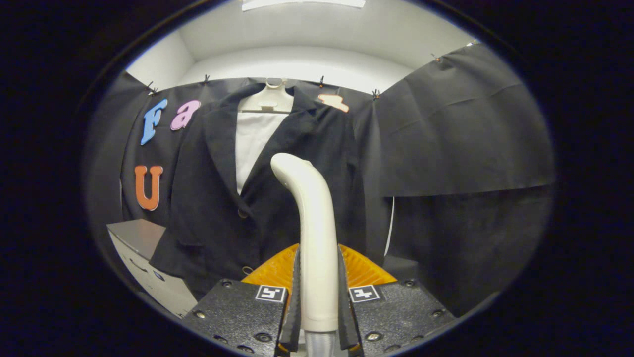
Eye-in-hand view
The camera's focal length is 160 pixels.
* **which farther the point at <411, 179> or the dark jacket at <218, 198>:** The point at <411, 179>.
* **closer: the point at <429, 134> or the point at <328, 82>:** The point at <429, 134>.
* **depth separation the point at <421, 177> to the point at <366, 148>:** 0.342 meters.
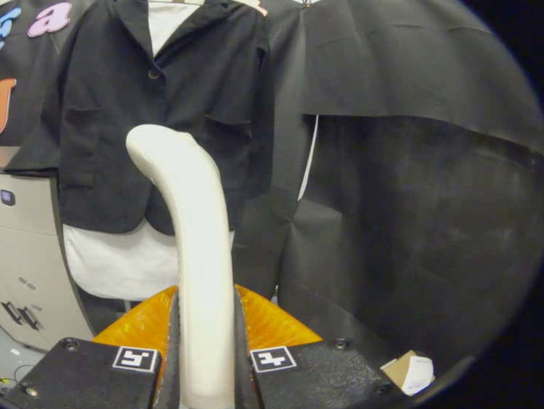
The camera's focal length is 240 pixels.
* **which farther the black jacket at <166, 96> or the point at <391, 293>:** The point at <391, 293>.
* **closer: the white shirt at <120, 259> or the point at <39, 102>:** The white shirt at <120, 259>.
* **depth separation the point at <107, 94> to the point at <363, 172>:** 0.482 meters.
